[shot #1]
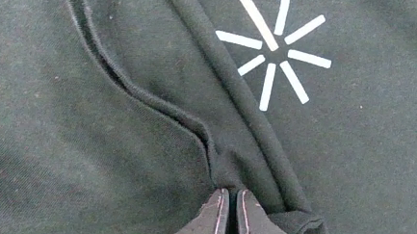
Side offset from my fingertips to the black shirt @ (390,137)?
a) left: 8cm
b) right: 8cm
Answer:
b
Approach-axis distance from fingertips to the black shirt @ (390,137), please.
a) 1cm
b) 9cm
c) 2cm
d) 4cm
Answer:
d
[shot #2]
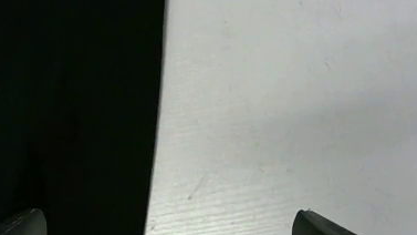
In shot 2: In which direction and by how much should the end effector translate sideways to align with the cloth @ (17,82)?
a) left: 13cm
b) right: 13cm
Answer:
a
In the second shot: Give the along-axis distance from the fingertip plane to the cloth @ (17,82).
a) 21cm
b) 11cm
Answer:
a
